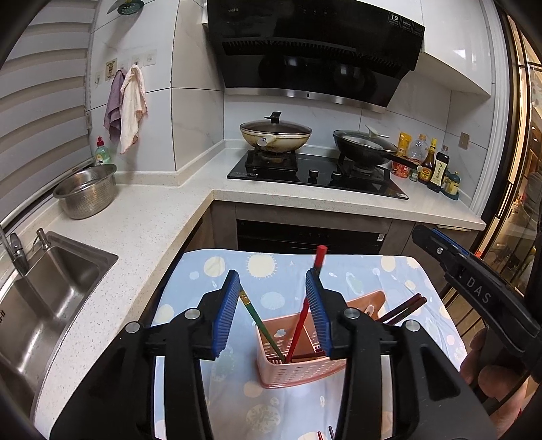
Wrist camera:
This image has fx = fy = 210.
(1) Quick sanity check: point x=393, y=236 more than 10 in out from the camera? Return a boolean.
Solution: true
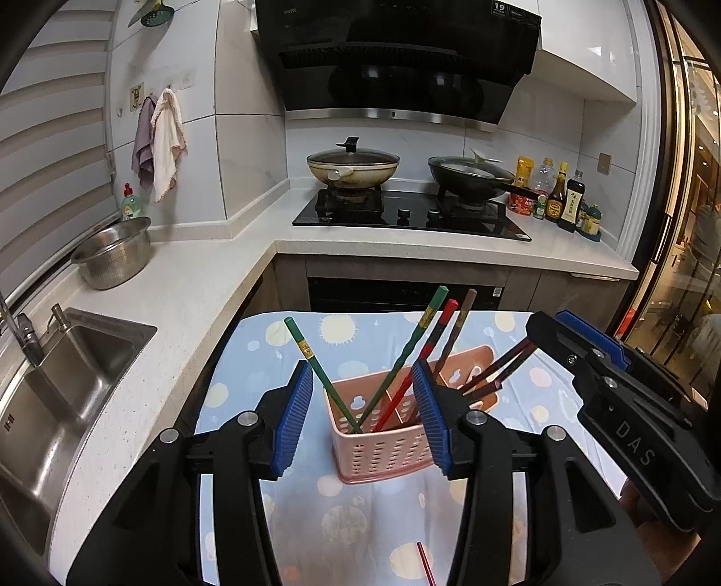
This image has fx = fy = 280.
(2) Quick sanity check: point x=368, y=441 more than 4 in out from the camera? Return a boolean.
Solution: true
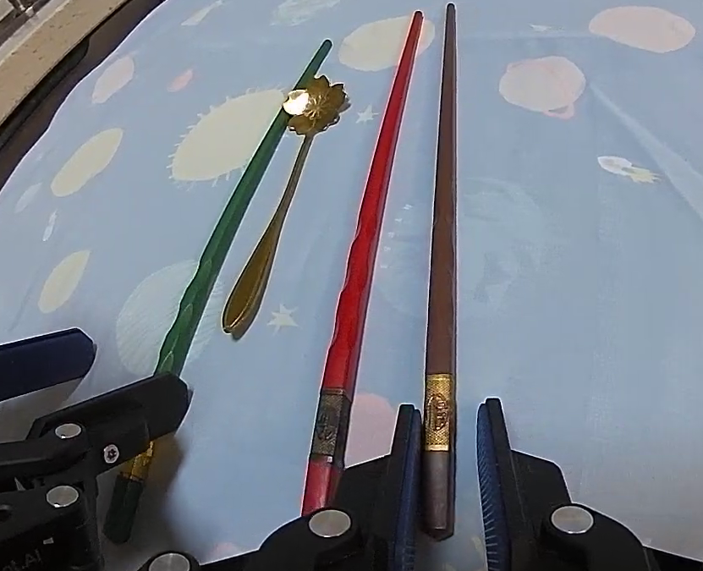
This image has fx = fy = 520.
(3) Quick sanity check: point x=188, y=63 more than 30 in out from the camera? Return a boolean.
Solution: false
